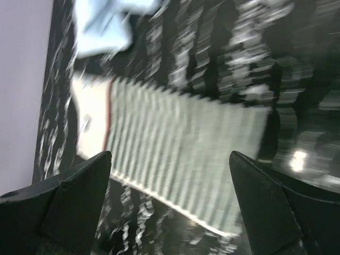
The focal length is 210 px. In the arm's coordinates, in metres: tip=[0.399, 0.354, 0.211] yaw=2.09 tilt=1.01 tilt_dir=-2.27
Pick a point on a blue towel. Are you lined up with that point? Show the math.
Blue towel: pixel (103, 26)
Where the gripper would land if lowered straight down: (231, 147)
Error right in the picture ≈ -0.236 m
Error up in the picture ≈ 0.238 m
Picture right, in the arm's axes = (cos(yaw), sin(yaw)) = (cos(2.09), sin(2.09)) = (-0.496, 0.868)
Picture up, in the arm's axes = (-sin(yaw), cos(yaw)) = (-0.868, -0.496)
Move = error right × picture right + error up × picture up = -0.236 × (-0.496, 0.868) + 0.238 × (-0.868, -0.496) = (-0.090, -0.323) m
Goal = tip + move = (0.399, 0.354) + (-0.090, -0.323) = (0.309, 0.031) m
Distance to move = √((-0.090)² + (-0.323)²) = 0.335 m
Lined up (within 0.02 m)? 0.335 ≥ 0.02, so no
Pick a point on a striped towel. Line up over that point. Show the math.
Striped towel: pixel (181, 159)
Where the gripper would land if lowered straight down: (231, 147)
Error right in the picture ≈ -0.086 m
Error up in the picture ≈ -0.021 m
Picture right, in the arm's axes = (cos(yaw), sin(yaw)) = (cos(2.09), sin(2.09)) = (-0.496, 0.868)
Picture up, in the arm's axes = (-sin(yaw), cos(yaw)) = (-0.868, -0.496)
Move = error right × picture right + error up × picture up = -0.086 × (-0.496, 0.868) + (-0.021) × (-0.868, -0.496) = (0.061, -0.064) m
Goal = tip + move = (0.399, 0.354) + (0.061, -0.064) = (0.460, 0.290) m
Distance to move = √(0.061² + (-0.064)²) = 0.088 m
Lined up before the move (within 0.02 m)? 0.088 ≥ 0.02, so no
